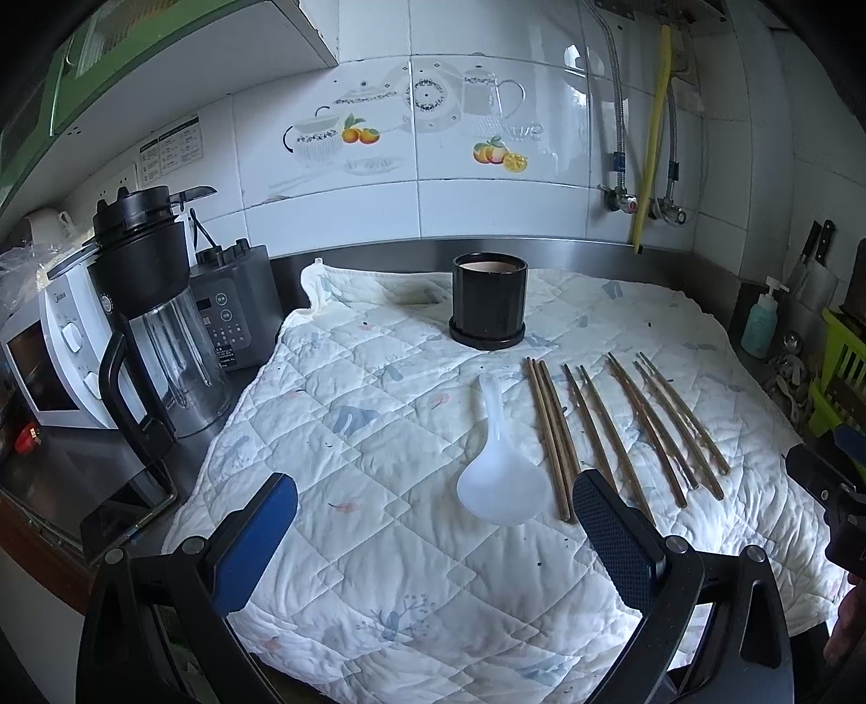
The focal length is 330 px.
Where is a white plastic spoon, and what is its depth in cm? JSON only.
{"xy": [500, 487], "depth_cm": 27.1}
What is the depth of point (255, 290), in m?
0.429
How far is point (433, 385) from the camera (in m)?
0.394
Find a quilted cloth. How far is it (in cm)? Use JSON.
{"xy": [389, 595], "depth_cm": 19.8}
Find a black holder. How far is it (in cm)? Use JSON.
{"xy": [488, 282], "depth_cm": 41.2}
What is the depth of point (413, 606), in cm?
19.3
